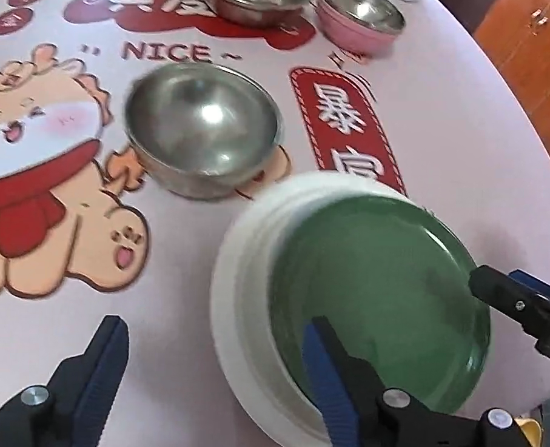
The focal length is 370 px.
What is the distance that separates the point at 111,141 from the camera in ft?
0.914

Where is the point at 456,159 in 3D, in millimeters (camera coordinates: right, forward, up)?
(227, 417, 77)

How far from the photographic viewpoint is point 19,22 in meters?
0.318

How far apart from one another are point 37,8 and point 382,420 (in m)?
0.516

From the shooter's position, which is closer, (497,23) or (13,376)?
(13,376)

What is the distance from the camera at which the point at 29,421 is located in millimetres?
57

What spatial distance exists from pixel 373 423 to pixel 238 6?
0.420 meters

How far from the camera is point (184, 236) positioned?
260mm

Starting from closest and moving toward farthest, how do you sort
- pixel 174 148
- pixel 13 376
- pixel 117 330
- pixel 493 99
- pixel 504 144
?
pixel 117 330
pixel 13 376
pixel 174 148
pixel 504 144
pixel 493 99

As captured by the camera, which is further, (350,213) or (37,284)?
(350,213)

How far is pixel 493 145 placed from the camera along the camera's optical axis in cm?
47.5

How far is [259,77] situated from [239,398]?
0.305 metres

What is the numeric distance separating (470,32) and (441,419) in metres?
3.237

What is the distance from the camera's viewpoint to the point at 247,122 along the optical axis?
0.907ft

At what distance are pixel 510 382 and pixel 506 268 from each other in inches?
4.94

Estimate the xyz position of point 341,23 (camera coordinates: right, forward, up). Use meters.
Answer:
(0.089, 0.403, 0.240)

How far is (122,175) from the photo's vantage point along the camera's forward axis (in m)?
0.267

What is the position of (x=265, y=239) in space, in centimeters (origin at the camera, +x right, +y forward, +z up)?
(-0.6, 25.8, -1.1)

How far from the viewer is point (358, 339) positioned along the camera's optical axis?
0.237 meters

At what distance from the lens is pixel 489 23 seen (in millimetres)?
1805

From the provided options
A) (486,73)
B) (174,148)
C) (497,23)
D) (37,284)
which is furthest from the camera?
(497,23)

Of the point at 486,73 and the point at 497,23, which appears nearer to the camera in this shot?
the point at 486,73

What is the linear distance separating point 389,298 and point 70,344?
0.218 metres
